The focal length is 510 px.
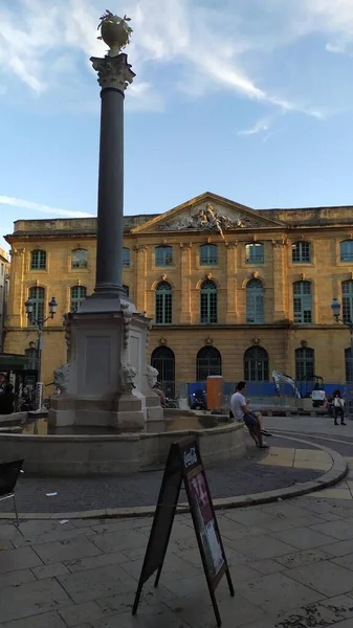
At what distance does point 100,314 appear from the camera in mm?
11203

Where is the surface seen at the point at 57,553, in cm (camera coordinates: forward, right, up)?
(515, -120, -240)

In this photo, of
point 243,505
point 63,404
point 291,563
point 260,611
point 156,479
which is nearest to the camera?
point 260,611

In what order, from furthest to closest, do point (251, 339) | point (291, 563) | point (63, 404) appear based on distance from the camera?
1. point (251, 339)
2. point (63, 404)
3. point (291, 563)

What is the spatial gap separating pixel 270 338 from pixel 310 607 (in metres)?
39.9

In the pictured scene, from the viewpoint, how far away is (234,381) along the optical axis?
4244cm

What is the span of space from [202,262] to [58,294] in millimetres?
13593

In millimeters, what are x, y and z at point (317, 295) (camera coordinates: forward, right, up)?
(44094, 12141, 1574)

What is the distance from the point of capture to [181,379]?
144 ft

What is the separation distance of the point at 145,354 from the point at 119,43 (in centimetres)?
802

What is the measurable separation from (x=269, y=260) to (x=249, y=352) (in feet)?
26.8

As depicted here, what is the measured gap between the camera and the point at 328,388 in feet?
120

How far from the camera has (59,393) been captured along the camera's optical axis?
11.4 metres

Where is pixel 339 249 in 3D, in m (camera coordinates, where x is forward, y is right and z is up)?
(44.22, 14.07, 5.55)

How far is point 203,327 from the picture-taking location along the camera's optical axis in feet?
145

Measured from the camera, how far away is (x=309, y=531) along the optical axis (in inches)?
236

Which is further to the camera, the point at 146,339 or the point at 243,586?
the point at 146,339

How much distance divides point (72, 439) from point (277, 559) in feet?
14.9

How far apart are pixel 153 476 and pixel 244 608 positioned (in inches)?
187

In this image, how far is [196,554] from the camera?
514 centimetres

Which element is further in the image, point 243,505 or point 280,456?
point 280,456

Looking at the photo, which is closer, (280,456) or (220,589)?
(220,589)

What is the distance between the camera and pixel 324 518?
654cm
